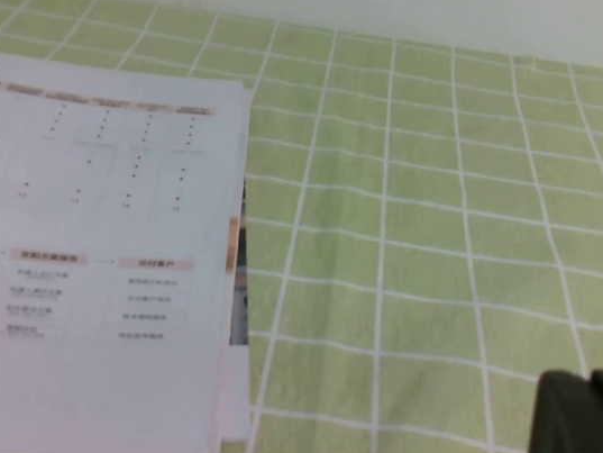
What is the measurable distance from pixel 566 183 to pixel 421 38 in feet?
0.67

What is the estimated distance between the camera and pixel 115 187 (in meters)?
0.37

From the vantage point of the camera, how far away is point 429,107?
49.4 cm

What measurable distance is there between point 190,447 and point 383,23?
0.42m

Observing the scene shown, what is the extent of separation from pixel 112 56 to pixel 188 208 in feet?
0.59

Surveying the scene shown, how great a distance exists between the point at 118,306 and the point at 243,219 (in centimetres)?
8.7

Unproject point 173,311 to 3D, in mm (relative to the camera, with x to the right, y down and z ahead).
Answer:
(-58, 39, 309)

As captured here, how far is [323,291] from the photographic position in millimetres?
335

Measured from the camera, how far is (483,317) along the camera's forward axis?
0.34 metres

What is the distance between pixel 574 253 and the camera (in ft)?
1.26

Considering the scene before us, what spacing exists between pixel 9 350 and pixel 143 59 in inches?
10.60

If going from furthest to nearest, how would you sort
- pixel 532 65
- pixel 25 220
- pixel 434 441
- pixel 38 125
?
pixel 532 65 → pixel 38 125 → pixel 25 220 → pixel 434 441

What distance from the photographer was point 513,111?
50.6 centimetres

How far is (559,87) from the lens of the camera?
21.50 inches

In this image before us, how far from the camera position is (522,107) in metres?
0.51

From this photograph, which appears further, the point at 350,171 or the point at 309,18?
the point at 309,18

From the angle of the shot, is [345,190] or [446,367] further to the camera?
[345,190]

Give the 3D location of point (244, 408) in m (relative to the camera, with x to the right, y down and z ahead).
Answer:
(-0.023, 0.074, 0.277)

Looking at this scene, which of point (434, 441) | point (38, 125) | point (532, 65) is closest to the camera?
point (434, 441)

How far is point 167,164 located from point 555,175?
9.79 inches

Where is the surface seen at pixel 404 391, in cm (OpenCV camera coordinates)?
(4.5, 7.2, 29.5)

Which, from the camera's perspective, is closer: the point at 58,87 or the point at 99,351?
the point at 99,351

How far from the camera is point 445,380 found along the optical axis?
30.3cm
